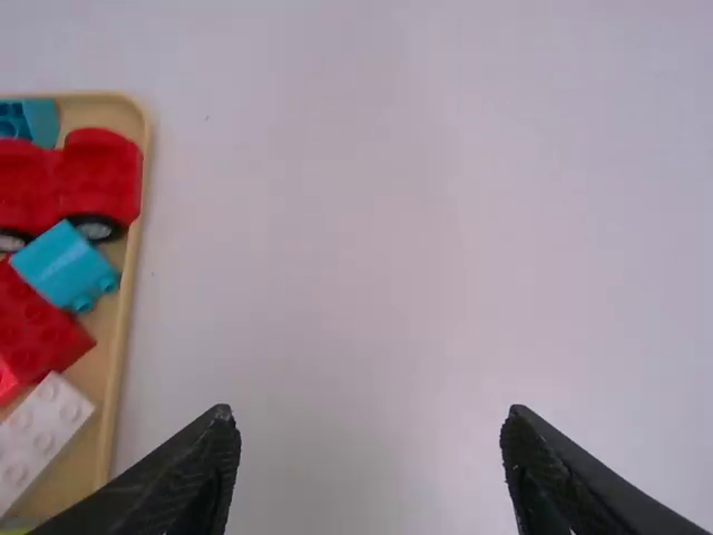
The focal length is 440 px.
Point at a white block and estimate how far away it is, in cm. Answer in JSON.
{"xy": [44, 433], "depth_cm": 20.6}
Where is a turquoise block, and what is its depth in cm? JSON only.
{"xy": [61, 266], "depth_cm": 21.5}
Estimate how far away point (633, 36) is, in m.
0.318
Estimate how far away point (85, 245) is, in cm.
22.0
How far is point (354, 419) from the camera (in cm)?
22.0
